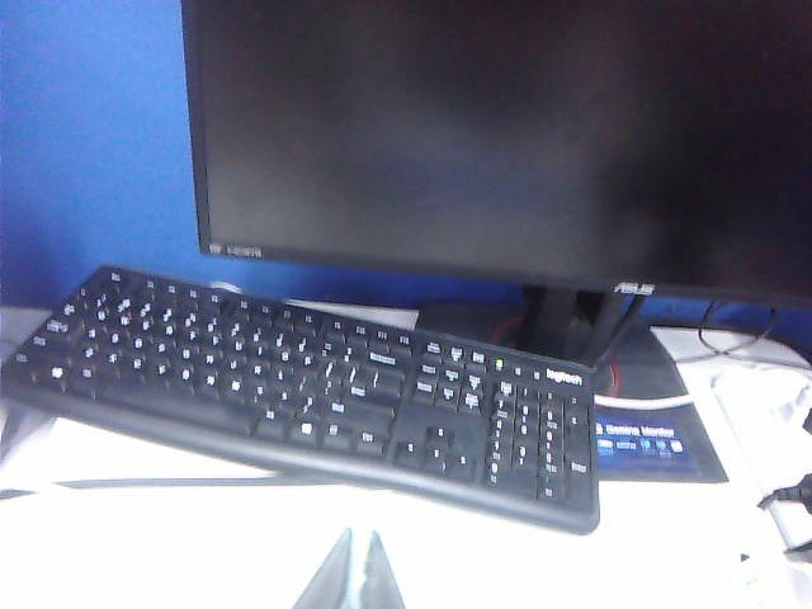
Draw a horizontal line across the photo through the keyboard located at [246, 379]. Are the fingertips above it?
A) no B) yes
A
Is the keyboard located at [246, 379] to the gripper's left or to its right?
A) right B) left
B
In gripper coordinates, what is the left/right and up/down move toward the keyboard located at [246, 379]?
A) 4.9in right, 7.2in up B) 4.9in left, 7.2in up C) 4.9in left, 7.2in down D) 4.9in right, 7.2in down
C
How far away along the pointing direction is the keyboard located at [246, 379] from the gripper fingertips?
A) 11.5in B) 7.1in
A
